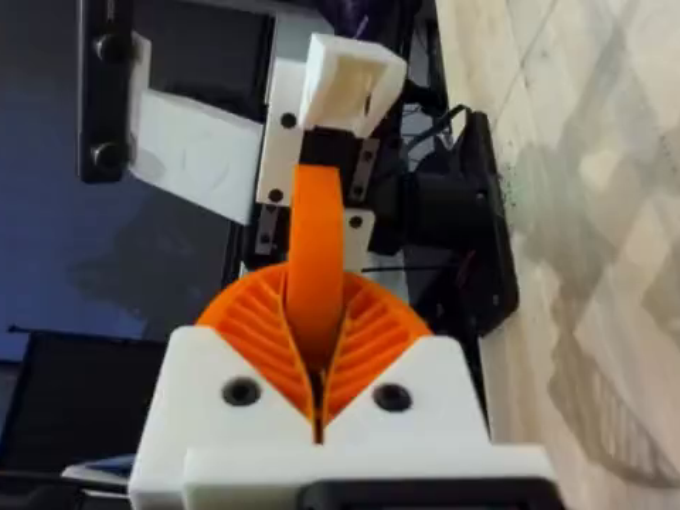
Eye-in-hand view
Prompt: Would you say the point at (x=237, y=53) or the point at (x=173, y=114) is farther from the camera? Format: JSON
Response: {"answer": "point at (x=237, y=53)"}

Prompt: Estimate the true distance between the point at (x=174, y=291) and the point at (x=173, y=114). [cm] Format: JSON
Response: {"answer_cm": 202.3}

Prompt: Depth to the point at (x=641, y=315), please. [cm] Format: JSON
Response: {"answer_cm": 27.0}

